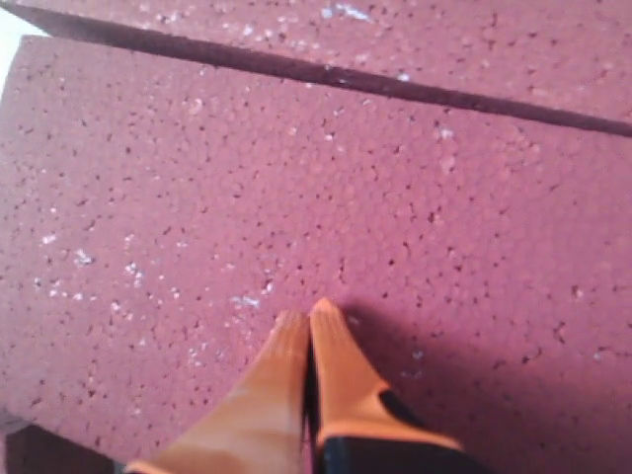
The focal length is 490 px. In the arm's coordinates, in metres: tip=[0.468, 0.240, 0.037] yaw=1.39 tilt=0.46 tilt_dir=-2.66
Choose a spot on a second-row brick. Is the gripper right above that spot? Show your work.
Second-row brick: pixel (295, 169)
Spot straight below the gripper: (319, 338)
Offset right in the picture ≈ -0.008 m
Offset up in the picture ≈ 0.044 m
Picture right, in the arm's axes = (cos(yaw), sin(yaw)) = (cos(1.39), sin(1.39)) = (0.180, 0.984)
Picture up, in the arm's axes = (-sin(yaw), cos(yaw)) = (-0.984, 0.180)
Move = offset right * picture right + offset up * picture up = -0.008 * (0.180, 0.984) + 0.044 * (-0.984, 0.180) = (-0.045, 0.000) m
Goal = tip + move = (0.468, 0.240) + (-0.045, 0.000) = (0.423, 0.240) m
Length of the move = sqrt((-0.045)^2 + 0.000^2) = 0.045 m
Lined up (within 0.02 m)? 0.045 >= 0.02, so no
